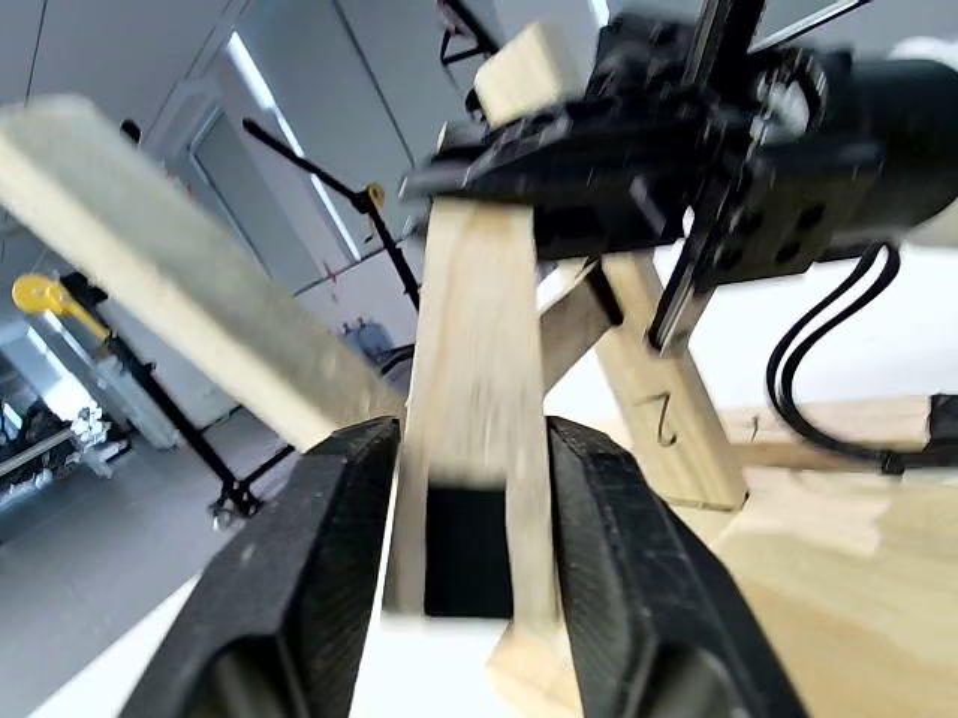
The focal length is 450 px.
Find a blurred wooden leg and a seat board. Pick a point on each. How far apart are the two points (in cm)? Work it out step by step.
Blurred wooden leg: pixel (178, 275), depth ≈ 9.2 cm
Seat board: pixel (855, 600), depth ≈ 17.2 cm
Gap across the image ≈ 22.8 cm
Depth gap = 17.2 − 9.2 = 8.0 cm
Distance = √(gap across the image² + depth gap²) = √(22.8² + 8.0²) = 24.2 cm
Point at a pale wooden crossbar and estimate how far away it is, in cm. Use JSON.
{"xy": [475, 328], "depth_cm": 10.6}
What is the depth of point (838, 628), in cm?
16.5
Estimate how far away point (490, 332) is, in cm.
10.5
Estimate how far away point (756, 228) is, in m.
0.111
